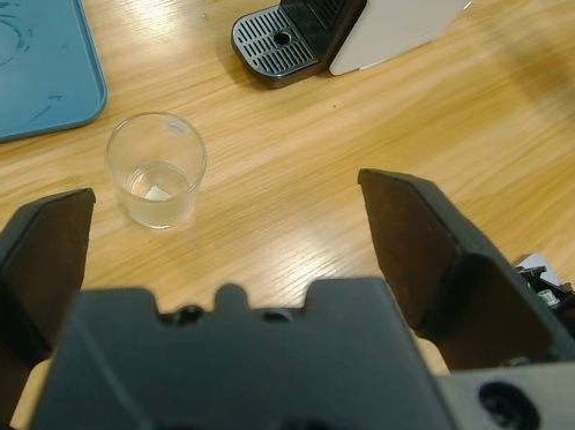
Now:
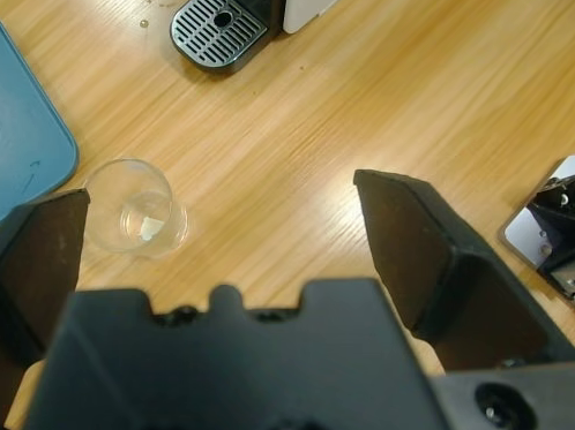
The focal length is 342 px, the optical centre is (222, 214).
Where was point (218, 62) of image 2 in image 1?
[268, 72]
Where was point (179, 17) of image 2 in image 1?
[243, 22]
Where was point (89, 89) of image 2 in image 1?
[134, 51]
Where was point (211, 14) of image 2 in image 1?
[273, 30]
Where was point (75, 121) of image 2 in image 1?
[111, 74]
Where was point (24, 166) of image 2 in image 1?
[43, 96]
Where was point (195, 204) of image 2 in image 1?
[206, 191]
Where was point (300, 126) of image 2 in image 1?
[322, 154]
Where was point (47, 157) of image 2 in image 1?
[71, 96]
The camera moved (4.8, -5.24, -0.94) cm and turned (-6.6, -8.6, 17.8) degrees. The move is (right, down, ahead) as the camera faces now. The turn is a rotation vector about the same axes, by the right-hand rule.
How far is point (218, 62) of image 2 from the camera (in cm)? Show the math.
Same point in image 1: (268, 72)
Lens distortion: small
Corrected for the turn = (268, 72) rotated by (6.6, 8.6, -17.8) degrees = (269, 3)
Shift in y = 3 - 62 = -59 px
Pixels from centre = 3 - 214 = -211 px
Depth = (focal length * move down - pixels from centre * move ahead) / shift = (342 * (-5.24) - (-211) * (-0.94)) / (-59) = (-1792.08 - 198.34) / (-59) = -1990.42 / (-59) = 33.7 cm
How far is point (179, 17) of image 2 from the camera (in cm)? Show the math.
Same point in image 1: (243, 22)
Lens distortion: small
Corrected for the turn = (243, 22) rotated by (6.6, 8.6, -17.8) degrees = (226, -40)
Shift in y = -40 - 17 = -57 px
Pixels from centre = -40 - 214 = -254 px
Depth = (focal length * move down - pixels from centre * move ahead) / shift = (342 * (-5.24) - (-254) * (-0.94)) / (-57) = (-1792.08 - 238.76) / (-57) = -2030.84 / (-57) = 35.6 cm
